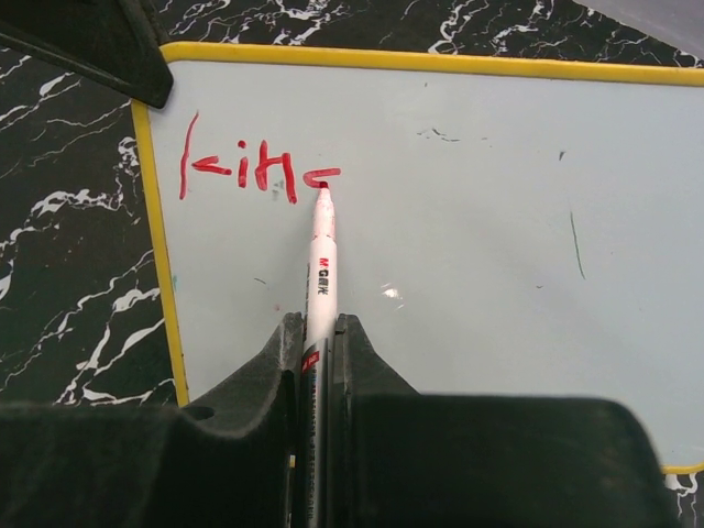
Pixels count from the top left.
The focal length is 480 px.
Prompt: How far apart are pixel x=0, y=132 and pixel x=305, y=65 in real space, point to point, in mm? Format: JSON
Response: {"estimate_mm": 345}

Prompt: How far apart are pixel x=669, y=387 and pixel x=17, y=362 in real space, point to point, in mm? Format: JSON
Response: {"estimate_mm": 379}

Prompt: How far apart are pixel x=532, y=64 and pixel x=420, y=35 in real space, point to point, in mm? Format: JSON
Response: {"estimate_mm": 332}

Prompt: Compare the depth of pixel x=0, y=132 and pixel x=420, y=35. Which is farther? Format: JSON
Response: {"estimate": "pixel x=420, y=35"}

Prompt: What is the depth value of pixel x=656, y=410, in mm? Format: JSON
Response: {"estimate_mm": 245}

